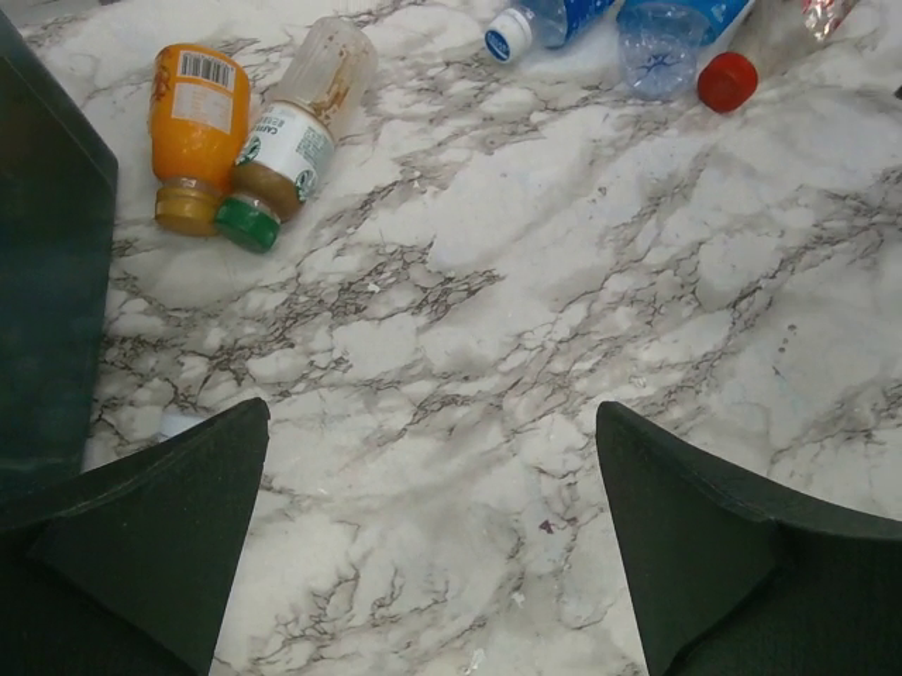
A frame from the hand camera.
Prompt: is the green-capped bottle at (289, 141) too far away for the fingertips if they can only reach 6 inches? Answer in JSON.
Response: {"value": true}

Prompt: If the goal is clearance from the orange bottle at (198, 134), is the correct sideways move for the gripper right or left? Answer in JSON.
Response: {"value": "right"}

